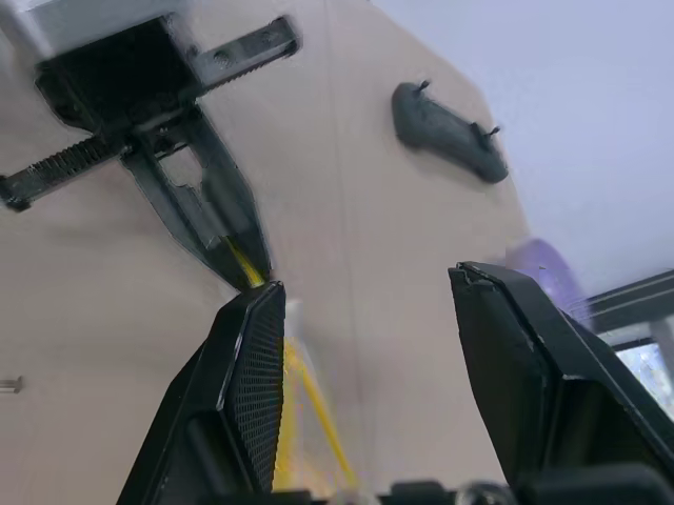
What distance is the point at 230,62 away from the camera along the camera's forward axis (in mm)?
147

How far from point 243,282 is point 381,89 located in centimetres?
41.6

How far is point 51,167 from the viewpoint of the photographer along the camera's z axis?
141 mm

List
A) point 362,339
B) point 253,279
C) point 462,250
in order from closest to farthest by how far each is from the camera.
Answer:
point 253,279 < point 362,339 < point 462,250

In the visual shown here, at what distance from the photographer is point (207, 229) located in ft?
0.55

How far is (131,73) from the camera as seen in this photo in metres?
0.13

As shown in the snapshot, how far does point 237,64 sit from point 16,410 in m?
0.17

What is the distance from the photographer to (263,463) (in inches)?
2.91

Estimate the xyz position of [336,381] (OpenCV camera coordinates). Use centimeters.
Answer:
(0.2, 8.6, 27.4)

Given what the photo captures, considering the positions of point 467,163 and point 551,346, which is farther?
point 467,163

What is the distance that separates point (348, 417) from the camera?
267mm

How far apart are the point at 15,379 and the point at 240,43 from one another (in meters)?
0.17

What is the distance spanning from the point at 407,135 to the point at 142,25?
36.3 cm

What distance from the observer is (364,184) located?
1.310 ft

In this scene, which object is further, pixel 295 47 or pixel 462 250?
pixel 462 250

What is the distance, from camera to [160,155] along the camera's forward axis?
16.0cm

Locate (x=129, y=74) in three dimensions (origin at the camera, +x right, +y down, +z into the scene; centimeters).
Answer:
(-6.7, -5.8, 13.4)

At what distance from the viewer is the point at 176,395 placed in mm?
64

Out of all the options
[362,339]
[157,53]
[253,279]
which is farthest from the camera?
[362,339]

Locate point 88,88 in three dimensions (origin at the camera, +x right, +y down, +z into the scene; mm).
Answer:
(-79, -53, 132)

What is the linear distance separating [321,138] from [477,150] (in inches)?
9.15

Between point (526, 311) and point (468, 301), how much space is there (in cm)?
2.0

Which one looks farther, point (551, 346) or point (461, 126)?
point (461, 126)
